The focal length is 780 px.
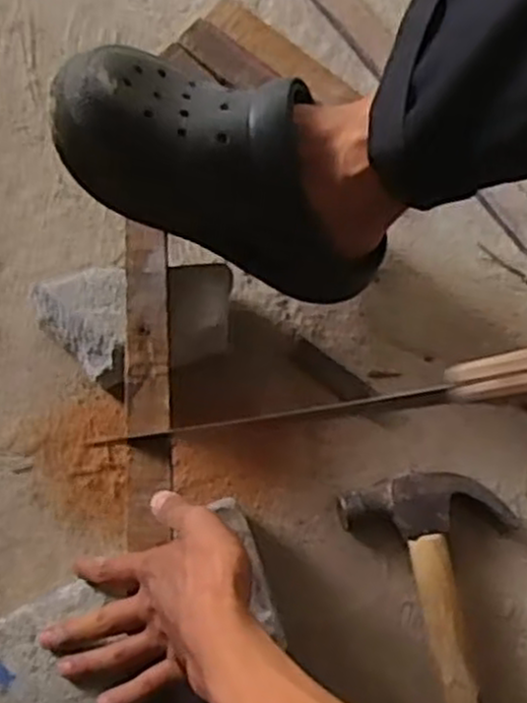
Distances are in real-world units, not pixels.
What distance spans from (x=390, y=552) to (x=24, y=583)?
28.6 cm

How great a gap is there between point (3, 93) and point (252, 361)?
325 millimetres

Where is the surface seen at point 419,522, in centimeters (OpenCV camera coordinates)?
(11.4, 12.9, 59.1)

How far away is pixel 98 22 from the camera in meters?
0.713

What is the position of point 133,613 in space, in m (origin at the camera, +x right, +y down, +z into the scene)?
(-0.084, 0.169, 0.486)

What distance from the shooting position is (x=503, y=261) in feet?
2.226

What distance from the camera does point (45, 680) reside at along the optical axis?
0.504m

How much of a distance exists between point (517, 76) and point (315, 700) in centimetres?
33.3

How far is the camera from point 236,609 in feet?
1.322

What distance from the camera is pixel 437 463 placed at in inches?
24.91

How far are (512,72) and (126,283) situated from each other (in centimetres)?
28.1

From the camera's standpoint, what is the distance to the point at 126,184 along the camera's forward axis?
0.532 metres

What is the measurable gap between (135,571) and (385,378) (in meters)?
0.266

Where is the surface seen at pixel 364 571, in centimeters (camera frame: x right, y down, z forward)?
(7.7, 17.2, 60.6)

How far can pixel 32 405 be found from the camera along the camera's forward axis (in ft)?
2.032

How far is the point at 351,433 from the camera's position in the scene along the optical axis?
0.636 meters

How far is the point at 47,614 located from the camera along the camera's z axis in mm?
516

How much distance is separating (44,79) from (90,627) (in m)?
0.476
